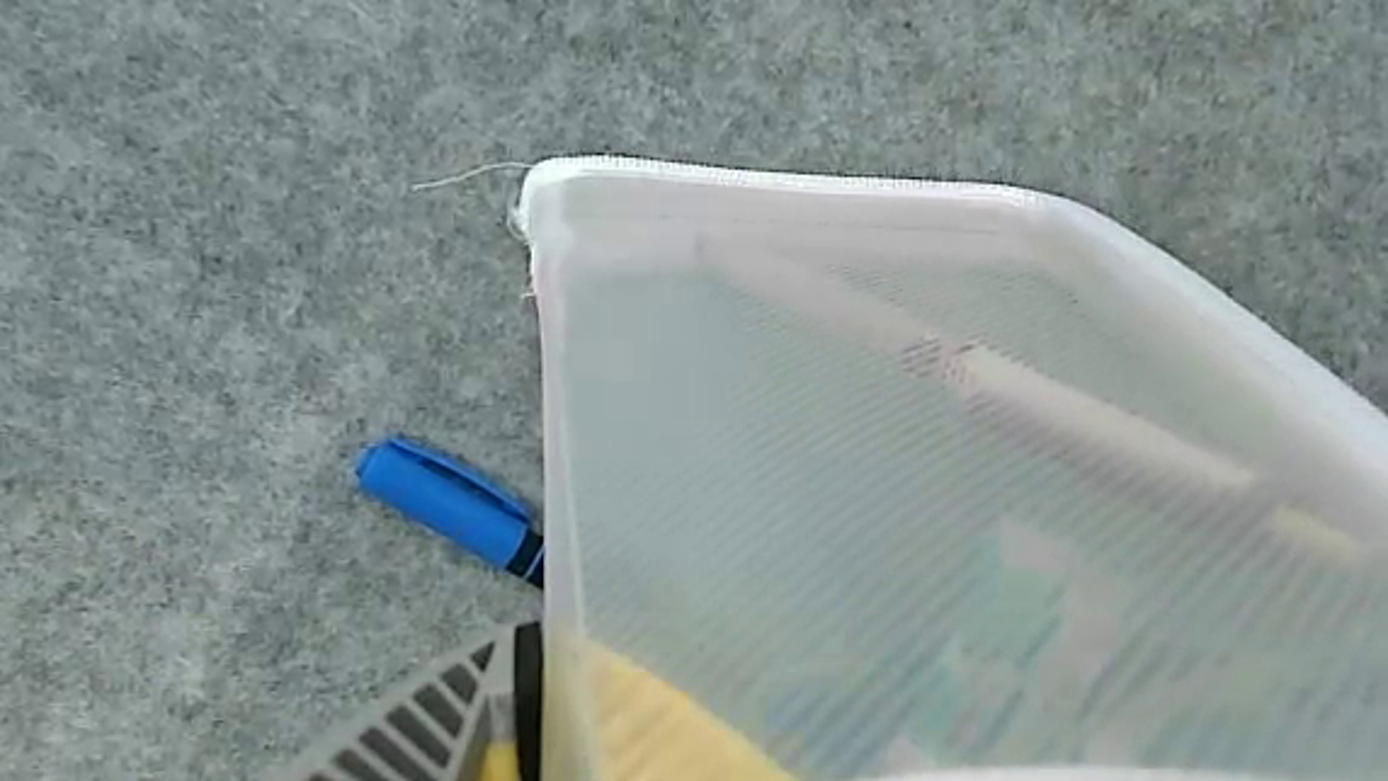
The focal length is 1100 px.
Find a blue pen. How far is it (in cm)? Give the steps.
Position in the image: (445, 500)
Edges: (441, 535), (477, 471)
Size in pixels = √((477 − 441)² + (535 − 471)²) = 73 px
True size ≈ 1.6 cm
Depth = focal length × true size / size in pixels = 1100 × 1.6 / 73 = 24.1 cm
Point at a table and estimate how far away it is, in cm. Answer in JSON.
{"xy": [129, 207], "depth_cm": 23.1}
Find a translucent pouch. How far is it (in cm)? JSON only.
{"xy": [903, 500], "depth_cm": 18.7}
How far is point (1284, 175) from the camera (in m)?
0.225
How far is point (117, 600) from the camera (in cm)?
23.4
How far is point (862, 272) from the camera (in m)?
0.187
